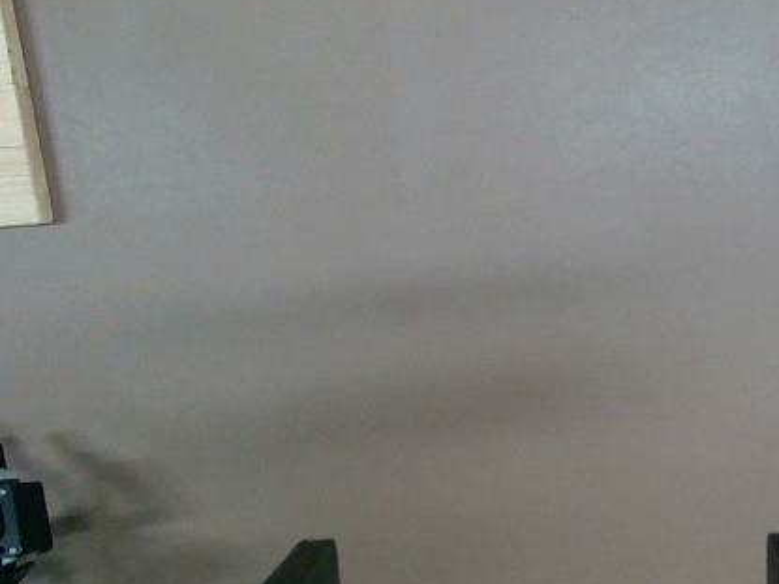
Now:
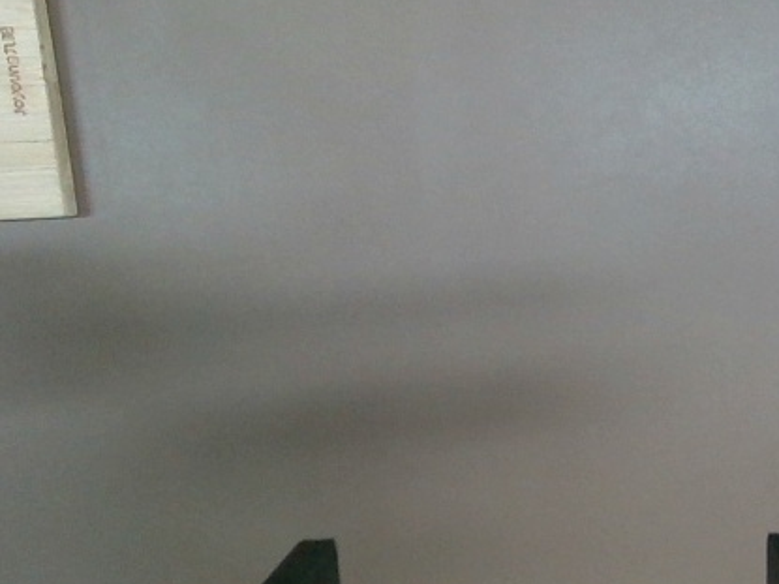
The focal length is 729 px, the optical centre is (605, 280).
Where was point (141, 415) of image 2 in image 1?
[124, 425]
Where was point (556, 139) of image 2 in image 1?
[539, 134]
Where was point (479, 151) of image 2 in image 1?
[460, 147]
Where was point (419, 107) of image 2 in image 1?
[398, 104]
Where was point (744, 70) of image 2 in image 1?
[729, 58]
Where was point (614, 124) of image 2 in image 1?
[598, 117]
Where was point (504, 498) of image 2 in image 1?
[494, 501]
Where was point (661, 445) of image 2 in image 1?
[654, 444]
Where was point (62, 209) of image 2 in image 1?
[37, 216]
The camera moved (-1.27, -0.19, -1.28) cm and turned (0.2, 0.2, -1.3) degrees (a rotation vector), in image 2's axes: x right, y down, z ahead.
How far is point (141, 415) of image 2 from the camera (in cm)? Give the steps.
In image 1: (124, 425)
Lens distortion: small
With the camera's turn undone = (124, 425) rotated by (-0.2, -0.2, 1.3) degrees = (117, 417)
Disparity in x = 117 - 141 = -24 px
Pixels from centre = 117 - 605 = -488 px
Depth = (focal length × move right - pixels from centre × move ahead) / disparity = (729 × (-1.27) - (-488) × (-1.28)) / (-24) = (-925.83 - 624.64) / (-24) = -1550.47 / (-24) = 64.6 cm
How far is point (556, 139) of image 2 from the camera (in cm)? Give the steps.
In image 1: (539, 134)
Lens distortion: small
With the camera's turn undone = (539, 134) rotated by (-0.2, -0.2, 1.3) degrees = (540, 135)
Disparity in x = 540 - 556 = -16 px
Pixels from centre = 540 - 605 = -65 px
Depth = (focal length × move right - pixels from centre × move ahead) / disparity = (729 × (-1.27) - (-65) × (-1.28)) / (-16) = (-925.83 - 83.2) / (-16) = -1009.03 / (-16) = 63.1 cm
